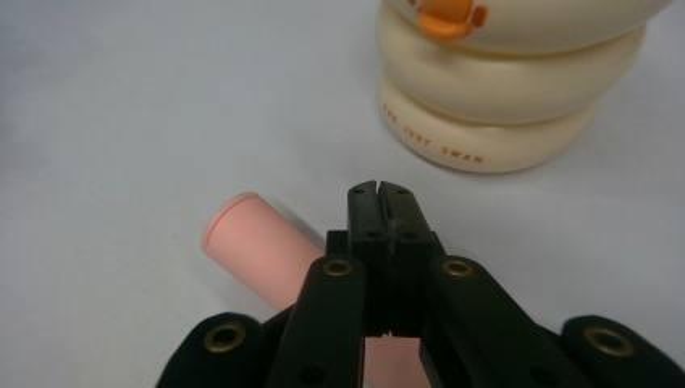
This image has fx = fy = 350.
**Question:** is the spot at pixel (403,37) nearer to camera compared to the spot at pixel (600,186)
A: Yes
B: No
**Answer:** A: Yes

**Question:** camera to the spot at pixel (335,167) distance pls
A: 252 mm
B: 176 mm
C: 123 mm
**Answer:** B: 176 mm

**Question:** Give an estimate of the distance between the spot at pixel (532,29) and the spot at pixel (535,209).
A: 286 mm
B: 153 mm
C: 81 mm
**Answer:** C: 81 mm

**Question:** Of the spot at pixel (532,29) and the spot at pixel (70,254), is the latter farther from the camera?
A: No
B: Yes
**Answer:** B: Yes

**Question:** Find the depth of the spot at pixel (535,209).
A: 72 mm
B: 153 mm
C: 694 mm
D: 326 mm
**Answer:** B: 153 mm

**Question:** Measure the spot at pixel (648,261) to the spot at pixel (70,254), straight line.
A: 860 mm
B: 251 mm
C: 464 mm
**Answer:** B: 251 mm

